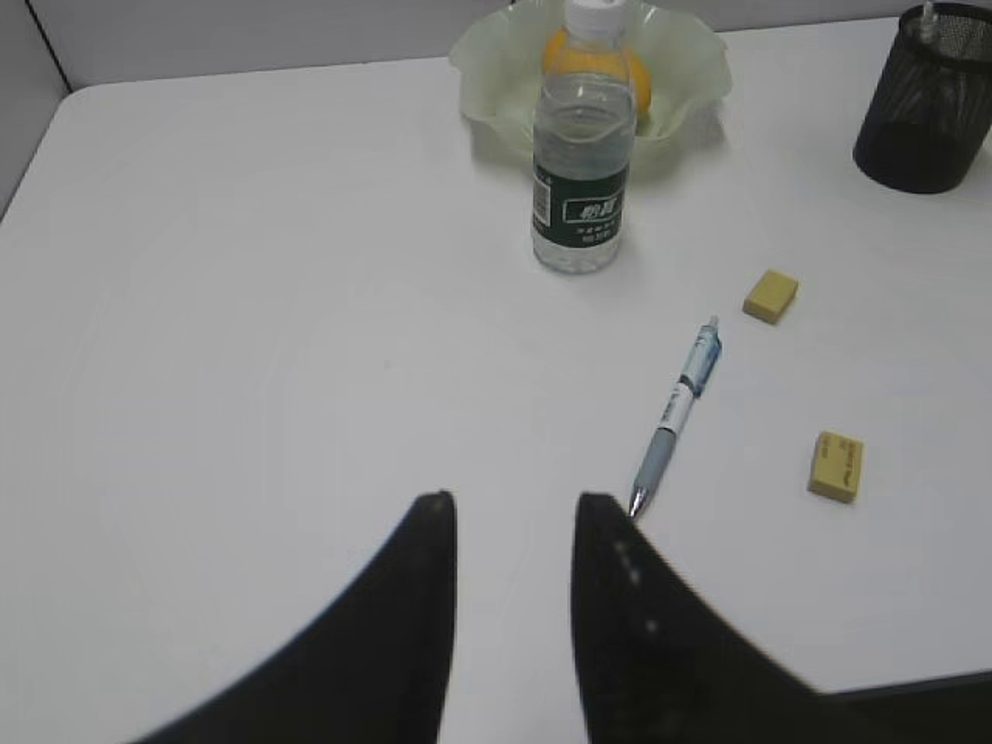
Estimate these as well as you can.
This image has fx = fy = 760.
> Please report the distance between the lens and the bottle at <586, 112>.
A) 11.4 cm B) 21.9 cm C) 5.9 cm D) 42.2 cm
D)
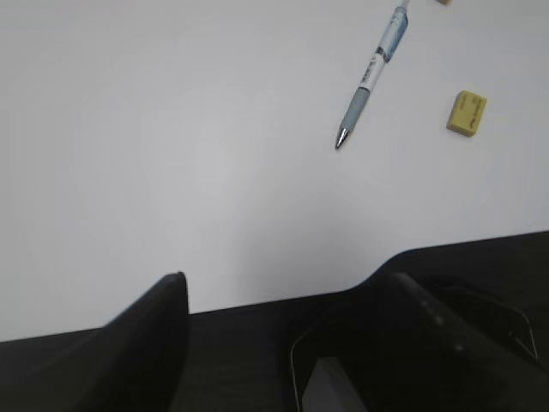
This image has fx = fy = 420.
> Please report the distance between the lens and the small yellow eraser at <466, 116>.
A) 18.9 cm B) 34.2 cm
B)
